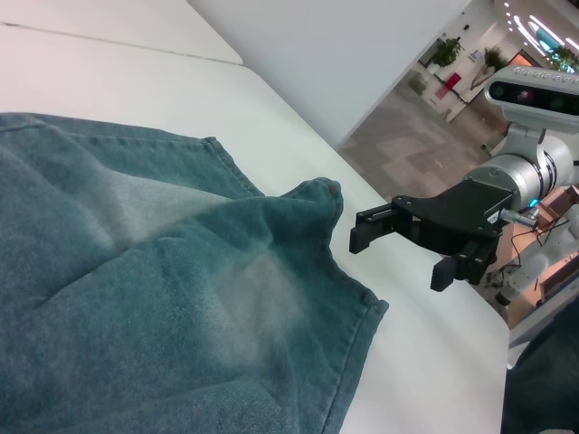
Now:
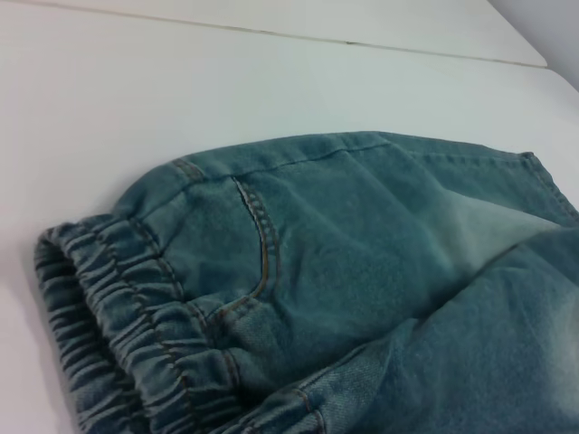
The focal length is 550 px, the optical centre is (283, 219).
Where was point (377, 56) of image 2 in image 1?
[44, 40]
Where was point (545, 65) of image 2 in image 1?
[240, 63]
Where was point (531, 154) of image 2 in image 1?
[213, 138]
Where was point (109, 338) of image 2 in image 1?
out of view
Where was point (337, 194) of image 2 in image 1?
out of view
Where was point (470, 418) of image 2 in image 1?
[109, 386]
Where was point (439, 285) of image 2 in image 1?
[89, 262]
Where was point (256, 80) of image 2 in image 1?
out of view
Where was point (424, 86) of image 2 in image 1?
[101, 72]
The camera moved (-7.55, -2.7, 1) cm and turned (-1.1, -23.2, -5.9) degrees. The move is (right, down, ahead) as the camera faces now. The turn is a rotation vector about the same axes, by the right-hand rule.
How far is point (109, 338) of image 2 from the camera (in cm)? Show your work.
In image 1: out of view, so can't triangulate
Depth ≈ 21.5 cm
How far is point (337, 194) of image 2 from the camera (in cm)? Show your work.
In image 1: out of view, so can't triangulate
Depth ≈ 35.7 cm
